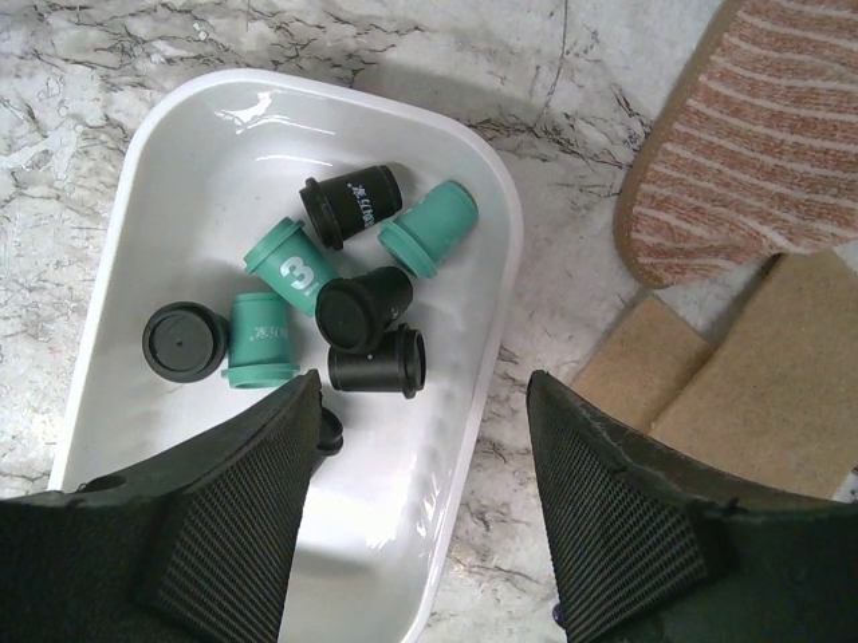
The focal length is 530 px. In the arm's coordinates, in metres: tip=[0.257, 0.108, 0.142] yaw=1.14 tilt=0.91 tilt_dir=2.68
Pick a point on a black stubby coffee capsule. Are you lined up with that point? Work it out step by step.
Black stubby coffee capsule: at (346, 204)
Going straight down, the gripper lands at: (412, 368)
Offset right in the picture ~ -0.031 m
Offset up in the picture ~ 0.076 m
Picture right, in the arm's axes = (cos(yaw), sin(yaw)) = (cos(1.14), sin(1.14)) = (0.418, 0.909)
Picture up, in the arm's axes = (-sin(yaw), cos(yaw)) = (-0.909, 0.418)
Move = offset right * picture right + offset up * picture up = -0.031 * (0.418, 0.909) + 0.076 * (-0.909, 0.418) = (-0.082, 0.004) m
New position = tip + move = (0.257, 0.108) + (-0.082, 0.004) = (0.175, 0.112) m
Distance to move = sqrt((-0.082)**2 + 0.004**2) = 0.082 m
Lined up (within 0.02 m)? 0.082 >= 0.02, so no
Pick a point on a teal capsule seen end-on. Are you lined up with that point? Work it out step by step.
Teal capsule seen end-on: at (424, 235)
Going straight down, the gripper lands at: (412, 368)
Offset right in the picture ~ 0.005 m
Offset up in the picture ~ 0.063 m
Picture right, in the arm's axes = (cos(yaw), sin(yaw)) = (cos(1.14), sin(1.14)) = (0.418, 0.909)
Picture up, in the arm's axes = (-sin(yaw), cos(yaw)) = (-0.909, 0.418)
Move = offset right * picture right + offset up * picture up = 0.005 * (0.418, 0.909) + 0.063 * (-0.909, 0.418) = (-0.055, 0.031) m
New position = tip + move = (0.257, 0.108) + (-0.055, 0.031) = (0.202, 0.139) m
Distance to move = sqrt((-0.055)**2 + 0.031**2) = 0.063 m
Lined up (within 0.02 m)? 0.063 >= 0.02, so no
